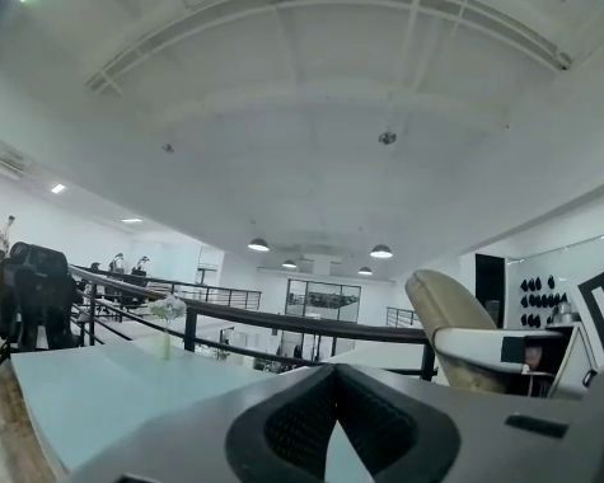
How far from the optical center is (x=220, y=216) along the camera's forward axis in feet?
16.187

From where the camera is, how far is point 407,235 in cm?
484.5

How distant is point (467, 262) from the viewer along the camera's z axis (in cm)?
302.4

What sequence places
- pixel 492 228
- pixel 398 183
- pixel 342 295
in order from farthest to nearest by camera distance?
pixel 342 295 → pixel 398 183 → pixel 492 228

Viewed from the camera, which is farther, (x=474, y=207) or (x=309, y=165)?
(x=309, y=165)

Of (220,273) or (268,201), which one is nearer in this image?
(268,201)

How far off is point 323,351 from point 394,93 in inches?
318.28

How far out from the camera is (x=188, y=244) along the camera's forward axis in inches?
247.35

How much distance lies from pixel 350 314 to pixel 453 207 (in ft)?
18.407

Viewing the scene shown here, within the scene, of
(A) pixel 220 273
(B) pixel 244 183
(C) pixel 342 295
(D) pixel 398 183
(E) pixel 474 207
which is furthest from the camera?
(C) pixel 342 295

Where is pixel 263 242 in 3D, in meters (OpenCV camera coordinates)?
(-0.920, 0.009, 4.650)

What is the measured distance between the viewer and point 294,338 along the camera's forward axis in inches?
282.16

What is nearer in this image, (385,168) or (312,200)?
(385,168)

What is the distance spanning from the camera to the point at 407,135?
240.3cm

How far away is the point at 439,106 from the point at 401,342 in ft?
9.057

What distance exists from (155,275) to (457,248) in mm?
8519

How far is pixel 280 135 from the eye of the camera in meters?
2.946

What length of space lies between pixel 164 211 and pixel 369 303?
7.140 meters

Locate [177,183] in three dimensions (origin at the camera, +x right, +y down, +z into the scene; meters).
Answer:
(-2.557, -1.224, 3.663)

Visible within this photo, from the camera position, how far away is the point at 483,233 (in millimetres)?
2170

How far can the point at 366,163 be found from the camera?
3.125 m

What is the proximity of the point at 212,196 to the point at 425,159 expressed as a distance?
4.485m

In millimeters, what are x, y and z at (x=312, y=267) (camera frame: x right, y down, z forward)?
(365, 954, 6972)
